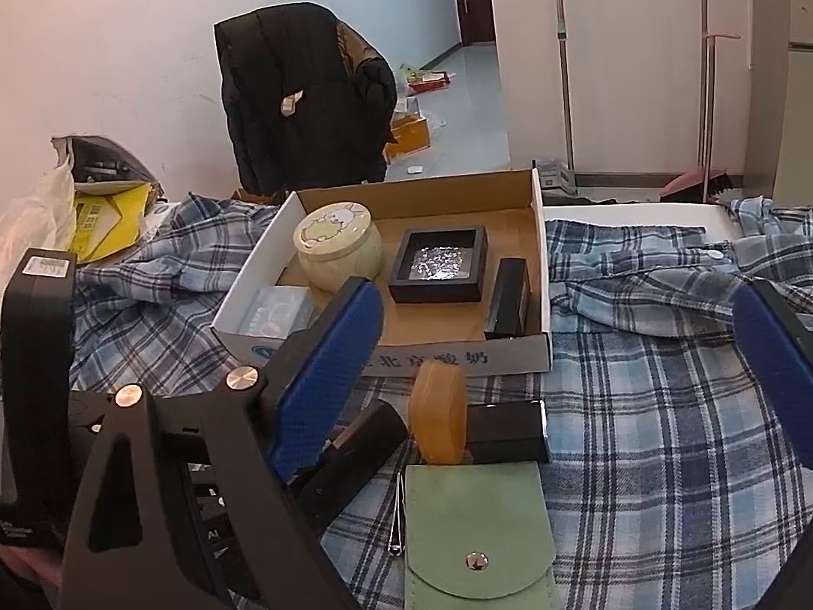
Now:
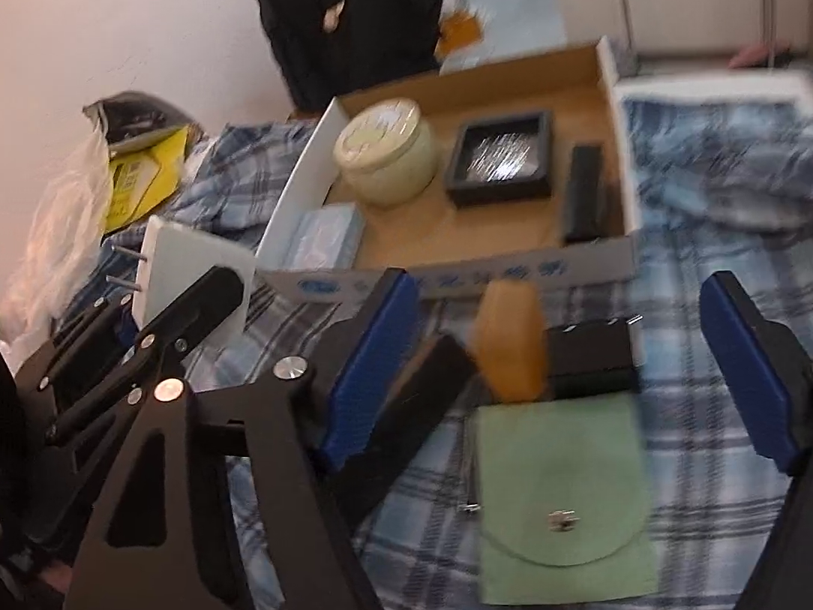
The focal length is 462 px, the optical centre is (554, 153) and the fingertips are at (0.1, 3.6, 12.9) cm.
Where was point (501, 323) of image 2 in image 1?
[432, 392]
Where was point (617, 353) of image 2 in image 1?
[531, 428]
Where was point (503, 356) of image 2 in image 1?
[433, 420]
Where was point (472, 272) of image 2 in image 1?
[408, 356]
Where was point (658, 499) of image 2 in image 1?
[561, 549]
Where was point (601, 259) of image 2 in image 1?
[519, 352]
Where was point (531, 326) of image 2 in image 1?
[457, 400]
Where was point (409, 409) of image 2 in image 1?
[348, 462]
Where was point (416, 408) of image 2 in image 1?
[353, 463]
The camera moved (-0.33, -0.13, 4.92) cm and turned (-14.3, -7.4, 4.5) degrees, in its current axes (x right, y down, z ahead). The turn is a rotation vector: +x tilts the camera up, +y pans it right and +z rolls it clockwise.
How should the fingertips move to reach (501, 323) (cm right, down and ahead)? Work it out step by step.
In image 1: (432, 392)
Lens distortion: too large to triangulate
Depth ≈ 16.9 cm
Right of the camera ≈ -2.1 cm
Down from the camera ≈ 6.5 cm
Offset = (right, down, depth) - fingertips = (-2.1, 6.5, 16.9) - (0.1, 3.6, 12.9) = (-2.2, 2.9, 4.0) cm
Would the fingertips close on that exact spot? no
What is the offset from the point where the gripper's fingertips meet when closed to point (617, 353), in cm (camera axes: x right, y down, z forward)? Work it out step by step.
In image 1: (531, 428)
Lens distortion: too large to triangulate
Depth ≈ 17.8 cm
Right of the camera ≈ 2.6 cm
Down from the camera ≈ 8.3 cm
Offset = (right, down, depth) - fingertips = (2.6, 8.3, 17.8) - (0.1, 3.6, 12.9) = (2.5, 4.7, 4.9) cm
Would the fingertips close on that exact spot? no
